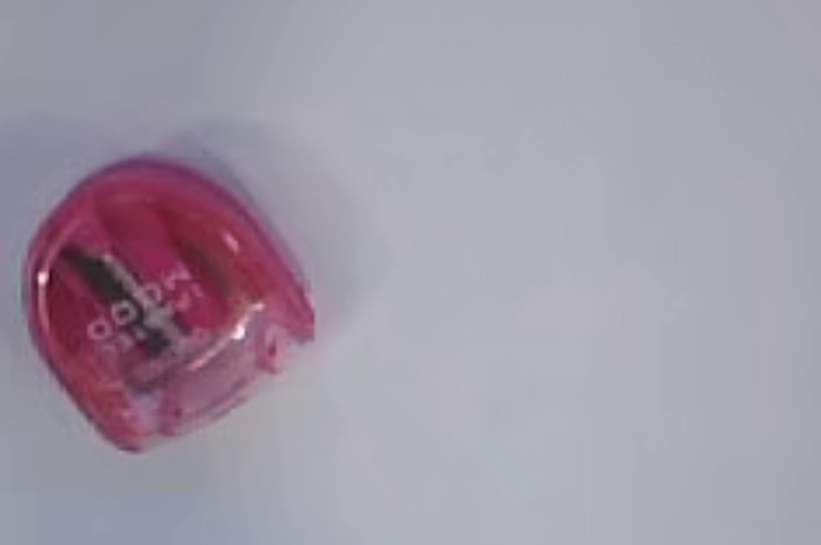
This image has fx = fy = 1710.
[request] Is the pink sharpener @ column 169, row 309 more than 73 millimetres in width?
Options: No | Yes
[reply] No
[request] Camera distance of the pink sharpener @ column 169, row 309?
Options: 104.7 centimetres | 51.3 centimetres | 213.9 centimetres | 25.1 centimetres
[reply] 25.1 centimetres
